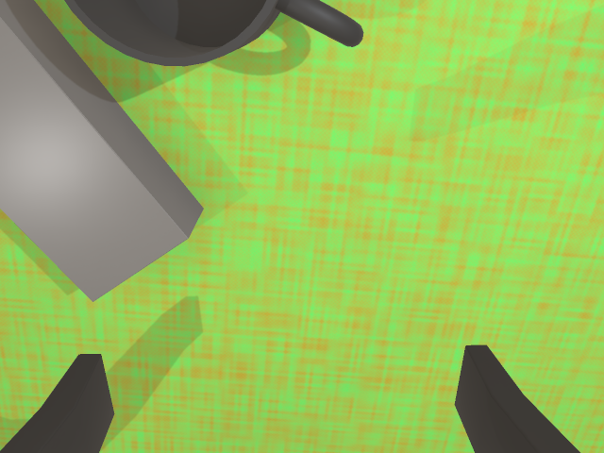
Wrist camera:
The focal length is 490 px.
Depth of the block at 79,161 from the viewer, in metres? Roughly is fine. Around 0.23 m.
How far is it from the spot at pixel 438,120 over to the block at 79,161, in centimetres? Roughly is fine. roughly 18 cm
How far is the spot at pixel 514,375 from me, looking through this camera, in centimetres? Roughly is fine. 33 cm.
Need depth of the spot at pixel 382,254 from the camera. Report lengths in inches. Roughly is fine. Looks like 12 in.
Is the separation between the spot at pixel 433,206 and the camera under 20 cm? no
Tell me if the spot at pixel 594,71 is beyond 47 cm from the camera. no
